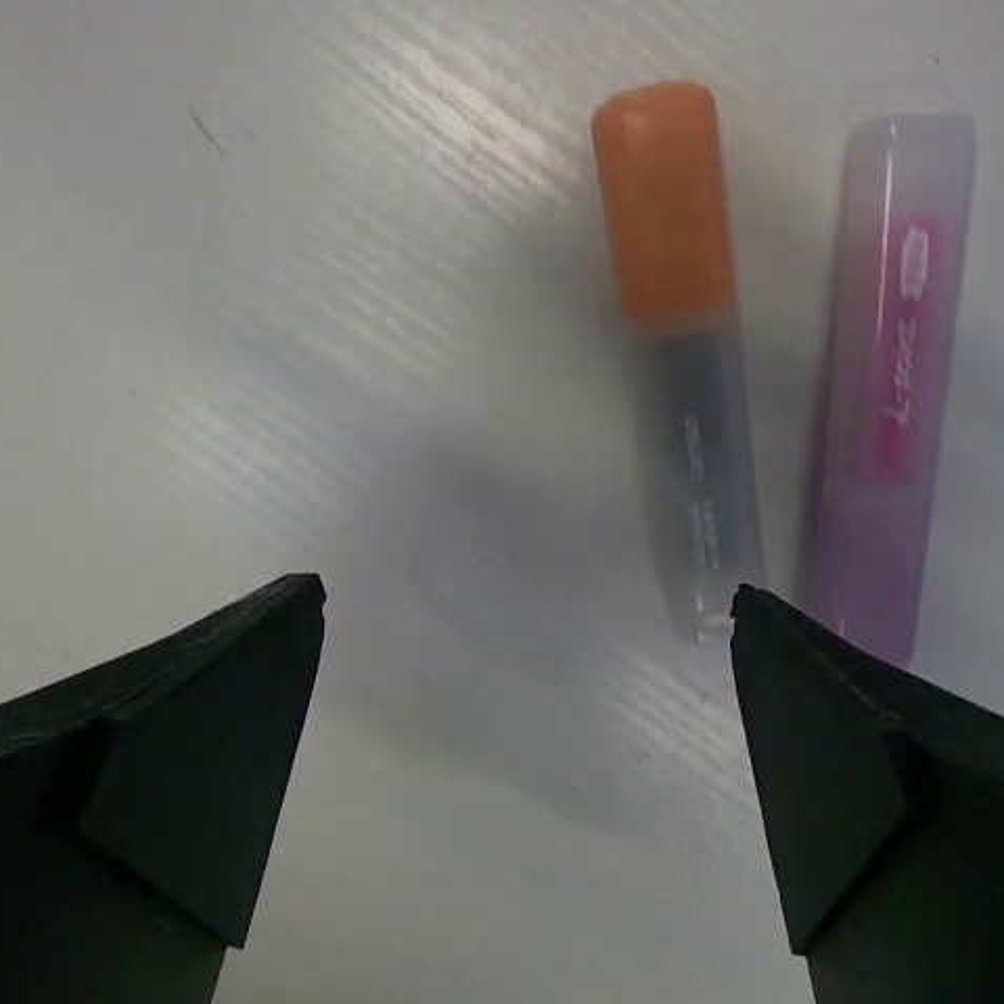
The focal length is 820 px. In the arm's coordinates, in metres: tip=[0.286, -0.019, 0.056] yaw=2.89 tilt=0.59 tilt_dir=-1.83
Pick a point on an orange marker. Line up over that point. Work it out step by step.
Orange marker: pixel (653, 134)
Spot straight below the gripper: (529, 519)
Error right in the image: about 0.024 m
Error up in the image: about 0.083 m
Image right, in the arm's axes = (cos(yaw), sin(yaw)) = (cos(2.89), sin(2.89)) = (-0.969, 0.249)
Image up, in the arm's axes = (-sin(yaw), cos(yaw)) = (-0.249, -0.969)
Move = error right * image right + error up * image up = 0.024 * (-0.969, 0.249) + 0.083 * (-0.249, -0.969) = (-0.044, -0.074) m
Goal = tip + move = (0.286, -0.019) + (-0.044, -0.074) = (0.242, -0.093) m
Distance to move = sqrt((-0.044)^2 + (-0.074)^2) = 0.086 m
Lined up already (within 0.02 m)? 0.086 >= 0.02, so no
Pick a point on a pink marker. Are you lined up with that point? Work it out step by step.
Pink marker: pixel (910, 162)
Spot straight below the gripper: (529, 519)
Error right in the image: about 0.076 m
Error up in the image: about 0.079 m
Image right, in the arm's axes = (cos(yaw), sin(yaw)) = (cos(2.89), sin(2.89)) = (-0.969, 0.249)
Image up, in the arm's axes = (-sin(yaw), cos(yaw)) = (-0.249, -0.969)
Move = error right * image right + error up * image up = 0.076 * (-0.969, 0.249) + 0.079 * (-0.249, -0.969) = (-0.093, -0.058) m
Goal = tip + move = (0.286, -0.019) + (-0.093, -0.058) = (0.193, -0.077) m
Distance to move = sqrt((-0.093)^2 + (-0.058)^2) = 0.110 m
Lined up (within 0.02 m)? 0.110 >= 0.02, so no
